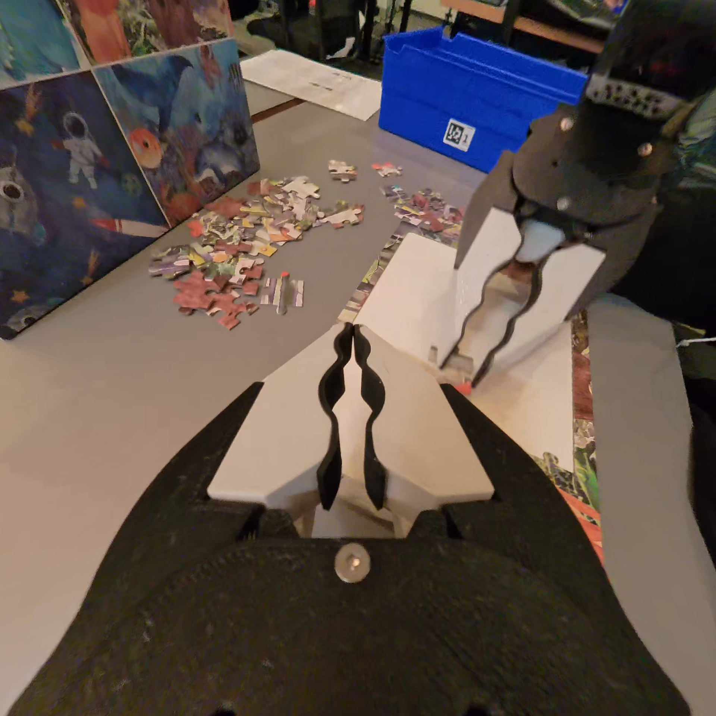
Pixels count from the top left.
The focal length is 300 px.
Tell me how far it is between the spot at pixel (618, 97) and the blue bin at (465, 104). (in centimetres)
35.3 cm
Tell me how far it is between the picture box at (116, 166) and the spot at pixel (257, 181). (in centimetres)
15.5 cm
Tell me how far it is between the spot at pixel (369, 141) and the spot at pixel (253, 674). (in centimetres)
56.2 cm
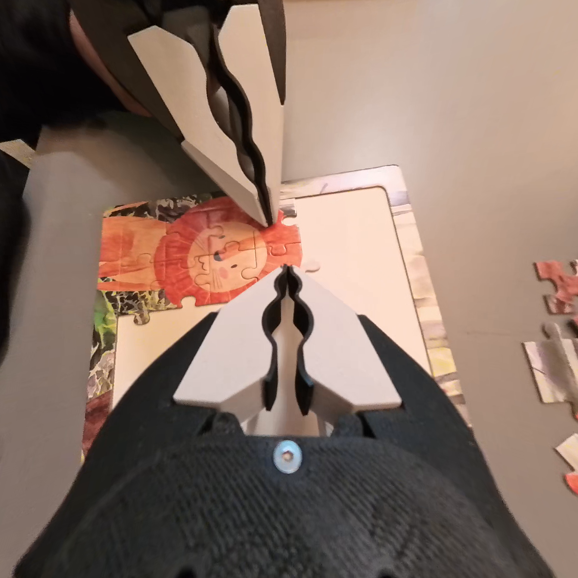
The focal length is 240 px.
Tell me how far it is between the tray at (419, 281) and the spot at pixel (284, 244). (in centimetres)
8.8 cm
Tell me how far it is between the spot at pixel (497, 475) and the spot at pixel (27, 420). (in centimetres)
26.3 cm
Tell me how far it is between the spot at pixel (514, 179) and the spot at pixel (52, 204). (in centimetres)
33.0 cm
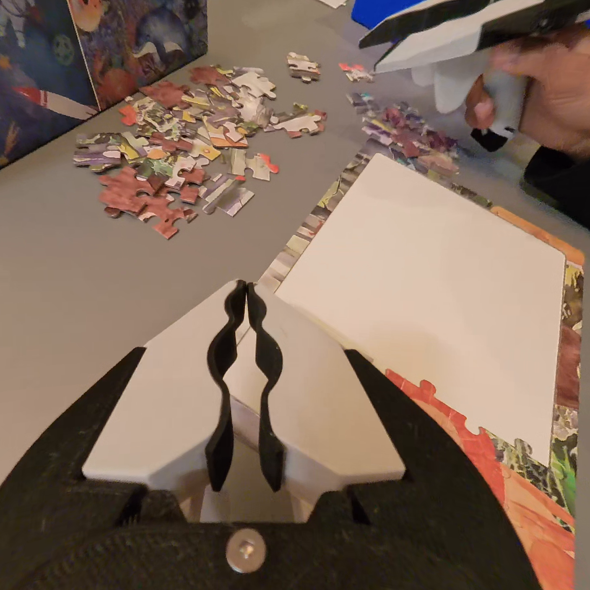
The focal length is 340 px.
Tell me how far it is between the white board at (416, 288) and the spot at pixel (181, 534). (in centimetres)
23.4 cm
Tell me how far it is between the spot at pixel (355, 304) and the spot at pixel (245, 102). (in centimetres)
21.8 cm
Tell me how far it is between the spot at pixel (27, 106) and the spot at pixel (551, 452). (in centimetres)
38.5 cm
